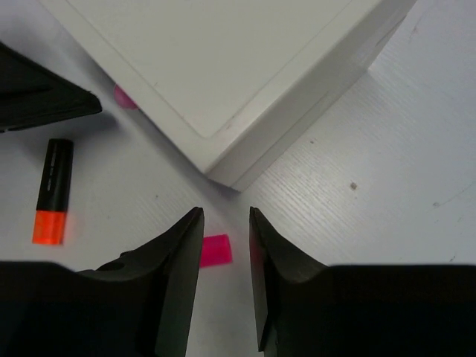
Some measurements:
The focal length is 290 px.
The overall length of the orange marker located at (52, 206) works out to 10.4 centimeters.
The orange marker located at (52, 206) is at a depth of 28.0 centimeters.
